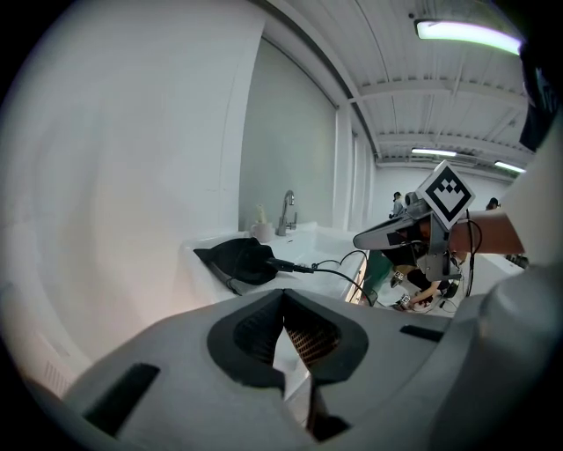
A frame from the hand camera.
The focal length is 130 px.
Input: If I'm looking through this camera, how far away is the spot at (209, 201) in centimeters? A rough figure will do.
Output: I'd say 50cm.
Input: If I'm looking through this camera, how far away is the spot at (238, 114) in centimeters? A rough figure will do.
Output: I'd say 51cm.
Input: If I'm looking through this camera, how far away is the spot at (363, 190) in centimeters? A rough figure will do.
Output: I'd say 269cm.
